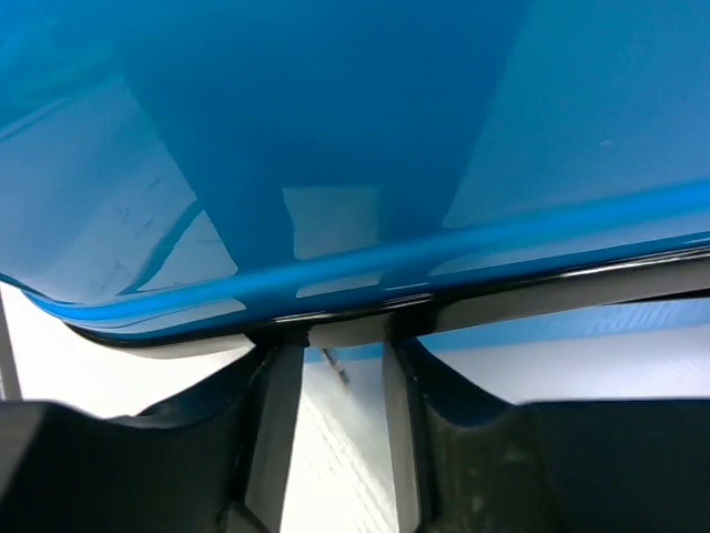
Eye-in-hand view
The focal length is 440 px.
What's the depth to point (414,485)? 8.0 centimetres
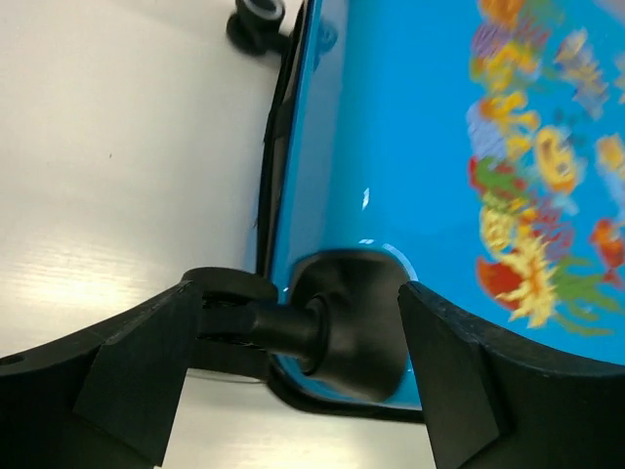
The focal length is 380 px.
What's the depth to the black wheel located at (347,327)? 17.5 centimetres
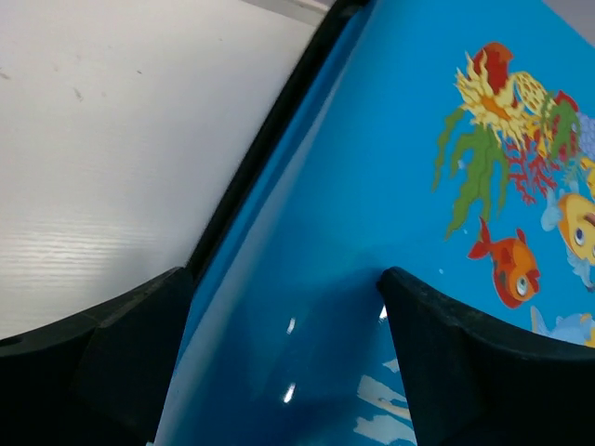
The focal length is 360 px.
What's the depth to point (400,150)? 16.7 centimetres
